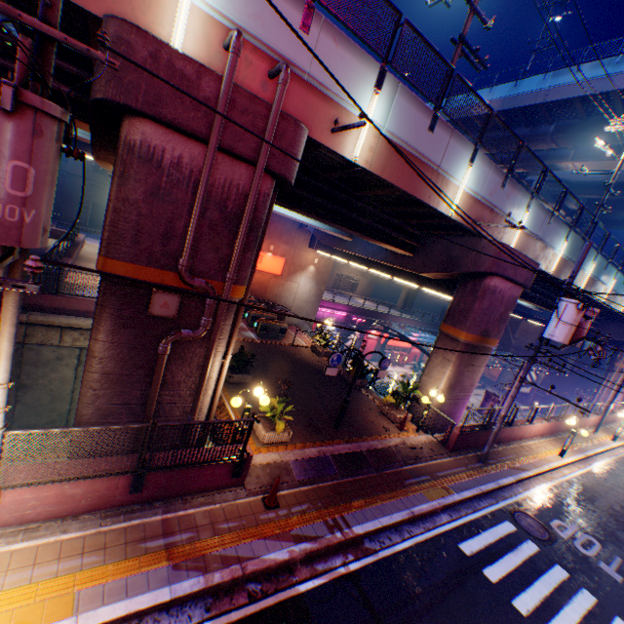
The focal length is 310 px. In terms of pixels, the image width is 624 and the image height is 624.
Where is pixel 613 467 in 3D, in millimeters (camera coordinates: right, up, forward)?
(18256, -9408, 18875)

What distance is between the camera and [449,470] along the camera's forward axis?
12438mm

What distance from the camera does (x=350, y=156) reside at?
9164 mm

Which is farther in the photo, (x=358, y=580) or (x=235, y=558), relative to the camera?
(x=358, y=580)

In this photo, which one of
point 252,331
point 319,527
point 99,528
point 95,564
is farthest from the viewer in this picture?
point 252,331

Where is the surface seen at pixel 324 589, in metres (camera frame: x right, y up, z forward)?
(0.26, -6.01, 6.76)

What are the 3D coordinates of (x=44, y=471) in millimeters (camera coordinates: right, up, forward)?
(-4825, -2874, 5625)

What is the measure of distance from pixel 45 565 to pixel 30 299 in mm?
11931

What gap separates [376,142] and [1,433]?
10863mm

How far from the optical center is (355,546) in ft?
26.2

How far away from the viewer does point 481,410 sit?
69.1 ft

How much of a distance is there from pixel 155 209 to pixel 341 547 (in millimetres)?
9111

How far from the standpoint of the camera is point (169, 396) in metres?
8.12

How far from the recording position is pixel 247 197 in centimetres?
736

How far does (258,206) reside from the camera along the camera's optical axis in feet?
24.9

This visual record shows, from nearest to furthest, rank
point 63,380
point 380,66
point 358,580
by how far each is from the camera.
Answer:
point 358,580
point 380,66
point 63,380

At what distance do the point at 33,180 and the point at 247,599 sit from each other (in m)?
7.77

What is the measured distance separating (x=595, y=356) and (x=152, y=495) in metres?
14.4

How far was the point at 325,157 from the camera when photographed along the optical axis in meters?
10.5

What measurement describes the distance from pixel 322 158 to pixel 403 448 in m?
11.3

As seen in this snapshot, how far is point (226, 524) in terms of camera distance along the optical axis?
726 cm

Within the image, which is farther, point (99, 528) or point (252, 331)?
point (252, 331)

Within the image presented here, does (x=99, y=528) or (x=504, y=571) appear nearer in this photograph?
(x=99, y=528)
